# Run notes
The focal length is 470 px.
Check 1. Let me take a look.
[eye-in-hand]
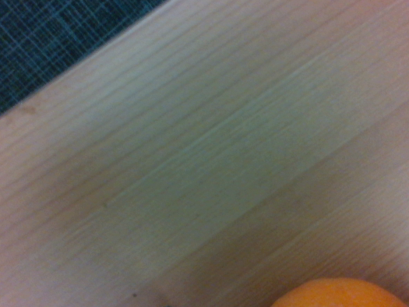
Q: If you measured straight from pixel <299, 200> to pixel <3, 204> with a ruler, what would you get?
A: Pixel <3, 204> lies at a distance from pixel <299, 200> of about 7.8 cm.
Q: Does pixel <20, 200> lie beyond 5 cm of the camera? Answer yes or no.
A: Yes.
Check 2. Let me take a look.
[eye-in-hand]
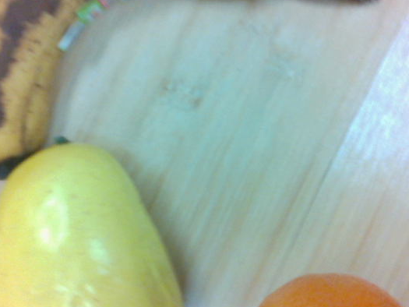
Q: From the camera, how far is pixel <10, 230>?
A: Measured from the camera, pixel <10, 230> is 16.9 cm away.
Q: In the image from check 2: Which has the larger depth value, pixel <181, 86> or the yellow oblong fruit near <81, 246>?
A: Comparing pixel <181, 86> with the yellow oblong fruit near <81, 246>, the object at greater depth is pixel <181, 86>.
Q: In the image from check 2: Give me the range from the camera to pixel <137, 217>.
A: Pixel <137, 217> lies at roughly 18.3 cm from the camera.
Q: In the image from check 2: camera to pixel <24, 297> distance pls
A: The distance between the camera and pixel <24, 297> comes out to 16.7 cm.
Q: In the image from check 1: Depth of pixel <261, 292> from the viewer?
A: In camera coordinates, pixel <261, 292> has a depth of 13.3 cm.
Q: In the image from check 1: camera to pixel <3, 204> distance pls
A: Seen from the camera, pixel <3, 204> lies at a depth of 12.3 cm.
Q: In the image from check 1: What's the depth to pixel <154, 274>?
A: The estimated depth of pixel <154, 274> from the camera is 12.9 cm.
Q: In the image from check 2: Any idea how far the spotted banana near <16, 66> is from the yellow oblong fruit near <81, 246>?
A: The actual distance between the spotted banana near <16, 66> and the yellow oblong fruit near <81, 246> is close to 7.6 cm.
